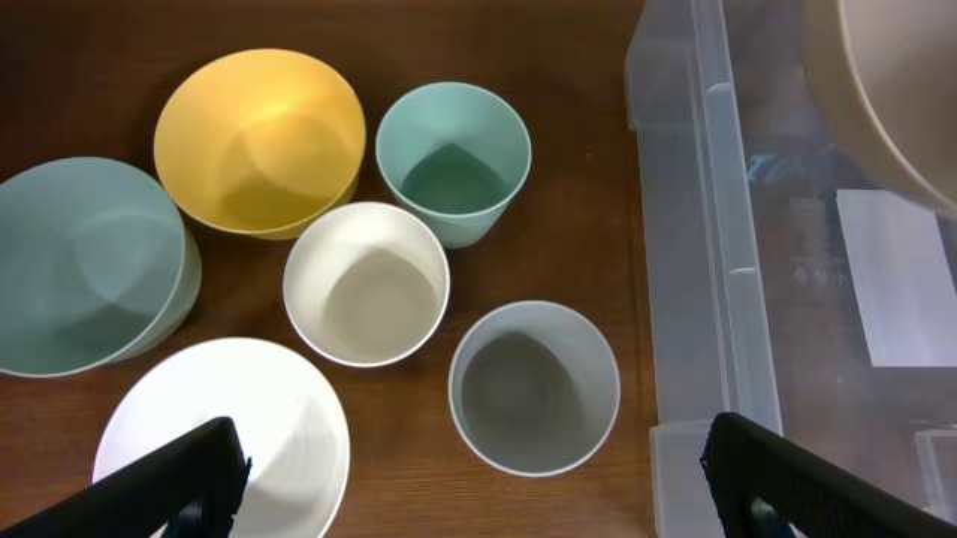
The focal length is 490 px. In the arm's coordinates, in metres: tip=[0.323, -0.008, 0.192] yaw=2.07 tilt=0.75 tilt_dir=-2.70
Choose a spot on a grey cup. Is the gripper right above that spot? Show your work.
Grey cup: at (534, 387)
Where the gripper would land: (462, 428)
Error right in the picture ≈ 0.044 m
Error up in the picture ≈ 0.023 m
Picture right, in the arm's axes = (cos(yaw), sin(yaw)) = (cos(2.07), sin(2.07)) = (-0.479, 0.878)
Picture up, in the arm's axes = (-sin(yaw), cos(yaw)) = (-0.878, -0.479)
Move = error right × picture right + error up × picture up = 0.044 × (-0.479, 0.878) + 0.023 × (-0.878, -0.479) = (-0.041, 0.028) m
Goal = tip + move = (0.323, -0.008) + (-0.041, 0.028) = (0.282, 0.020) m
Length of the move = √((-0.041)² + 0.028²) = 0.050 m
Lined up (within 0.02 m)? 0.050 ≥ 0.02, so no
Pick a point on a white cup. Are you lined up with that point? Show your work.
White cup: at (367, 284)
Where the gripper would land: (462, 428)
Error right in the picture ≈ -0.060 m
Error up in the picture ≈ 0.084 m
Picture right, in the arm's axes = (cos(yaw), sin(yaw)) = (cos(2.07), sin(2.07)) = (-0.479, 0.878)
Picture up, in the arm's axes = (-sin(yaw), cos(yaw)) = (-0.878, -0.479)
Move = error right × picture right + error up × picture up = -0.060 × (-0.479, 0.878) + 0.084 × (-0.878, -0.479) = (-0.045, -0.093) m
Goal = tip + move = (0.323, -0.008) + (-0.045, -0.093) = (0.278, -0.101) m
Length of the move = √((-0.045)² + (-0.093)²) = 0.103 m
Lined up (within 0.02 m)? 0.103 ≥ 0.02, so no
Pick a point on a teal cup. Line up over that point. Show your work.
Teal cup: at (452, 162)
Where the gripper would land: (462, 428)
Error right in the picture ≈ -0.008 m
Error up in the picture ≈ 0.164 m
Picture right, in the arm's axes = (cos(yaw), sin(yaw)) = (cos(2.07), sin(2.07)) = (-0.479, 0.878)
Picture up, in the arm's axes = (-sin(yaw), cos(yaw)) = (-0.878, -0.479)
Move = error right × picture right + error up × picture up = -0.008 × (-0.479, 0.878) + 0.164 × (-0.878, -0.479) = (-0.140, -0.086) m
Goal = tip + move = (0.323, -0.008) + (-0.140, -0.086) = (0.183, -0.094) m
Length of the move = √((-0.140)² + (-0.086)²) = 0.164 m
Lined up already (within 0.02 m)? 0.164 ≥ 0.02, so no
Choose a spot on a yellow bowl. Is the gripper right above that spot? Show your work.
Yellow bowl: at (262, 142)
Where the gripper would land: (462, 428)
Error right in the picture ≈ -0.138 m
Error up in the picture ≈ 0.181 m
Picture right, in the arm's axes = (cos(yaw), sin(yaw)) = (cos(2.07), sin(2.07)) = (-0.479, 0.878)
Picture up, in the arm's axes = (-sin(yaw), cos(yaw)) = (-0.878, -0.479)
Move = error right × picture right + error up × picture up = -0.138 × (-0.479, 0.878) + 0.181 × (-0.878, -0.479) = (-0.093, -0.208) m
Goal = tip + move = (0.323, -0.008) + (-0.093, -0.208) = (0.230, -0.216) m
Length of the move = √((-0.093)² + (-0.208)²) = 0.228 m
Lined up (within 0.02 m)? 0.228 ≥ 0.02, so no
